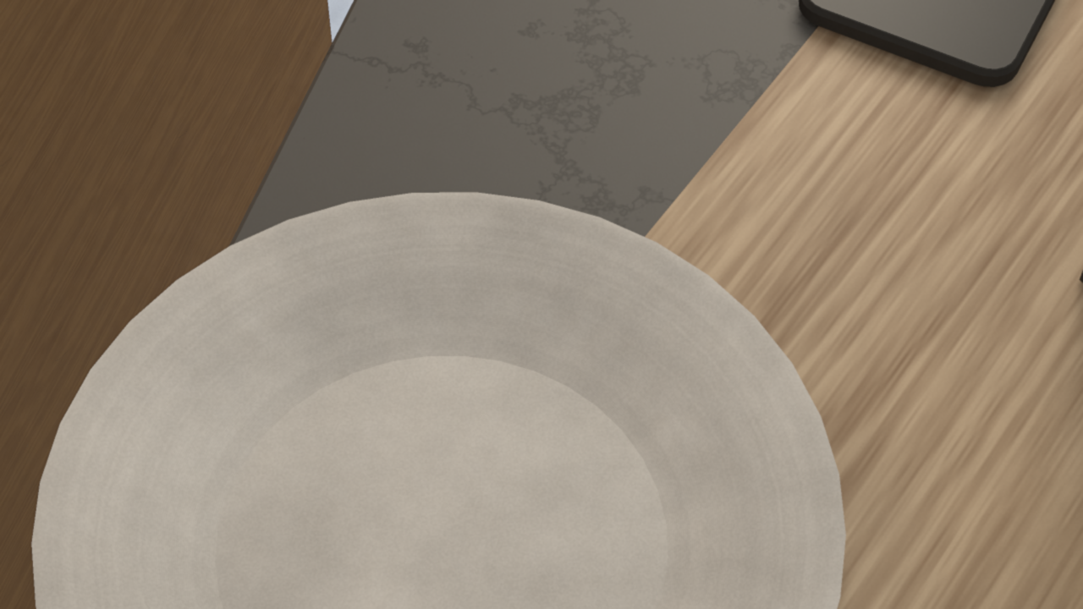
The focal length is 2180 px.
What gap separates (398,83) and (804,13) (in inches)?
5.45

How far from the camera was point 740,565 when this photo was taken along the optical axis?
60.0 cm

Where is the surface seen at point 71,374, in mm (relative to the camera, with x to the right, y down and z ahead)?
(-247, 37, 1148)

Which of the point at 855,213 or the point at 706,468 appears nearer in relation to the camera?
the point at 706,468

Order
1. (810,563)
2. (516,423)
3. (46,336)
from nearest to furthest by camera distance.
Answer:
(810,563) → (516,423) → (46,336)

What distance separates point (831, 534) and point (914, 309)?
0.329 ft

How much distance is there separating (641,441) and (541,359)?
0.040 m

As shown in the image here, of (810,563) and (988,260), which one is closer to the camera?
(810,563)

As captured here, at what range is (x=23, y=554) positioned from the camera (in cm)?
114.8

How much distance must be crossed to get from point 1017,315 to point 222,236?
2.454ft

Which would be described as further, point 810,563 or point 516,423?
point 516,423

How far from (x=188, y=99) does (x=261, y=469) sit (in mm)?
619

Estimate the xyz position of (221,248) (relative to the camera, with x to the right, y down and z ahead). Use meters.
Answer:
(-0.196, -0.034, 1.332)

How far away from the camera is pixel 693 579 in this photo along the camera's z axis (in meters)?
0.602

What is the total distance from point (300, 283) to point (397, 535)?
0.281ft

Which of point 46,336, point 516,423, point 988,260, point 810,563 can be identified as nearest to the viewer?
point 810,563

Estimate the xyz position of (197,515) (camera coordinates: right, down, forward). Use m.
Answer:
(-0.097, 0.059, 0.614)

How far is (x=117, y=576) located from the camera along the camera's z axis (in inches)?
23.35

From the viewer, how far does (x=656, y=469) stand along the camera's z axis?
62.5cm

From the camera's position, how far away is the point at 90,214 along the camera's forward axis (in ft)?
3.665

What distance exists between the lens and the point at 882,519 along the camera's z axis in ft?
2.040

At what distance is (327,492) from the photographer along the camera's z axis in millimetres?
621

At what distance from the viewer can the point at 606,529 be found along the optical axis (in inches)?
24.19
